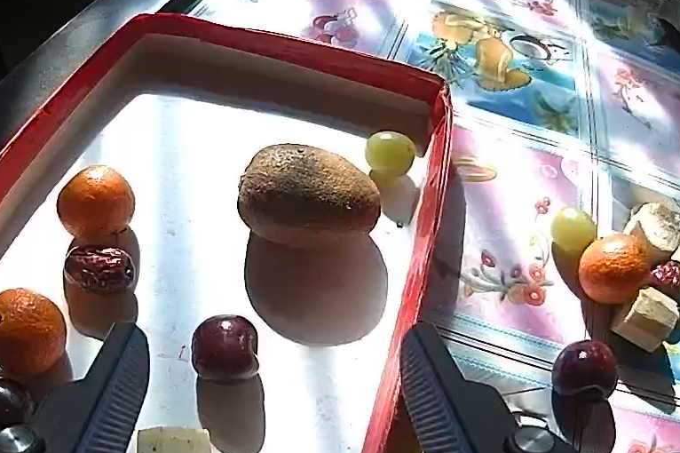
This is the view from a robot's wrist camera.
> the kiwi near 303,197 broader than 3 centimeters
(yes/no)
Yes.
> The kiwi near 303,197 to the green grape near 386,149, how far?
68 millimeters.
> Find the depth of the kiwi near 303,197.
228 millimeters.
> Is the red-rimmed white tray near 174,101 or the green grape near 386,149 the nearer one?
The green grape.
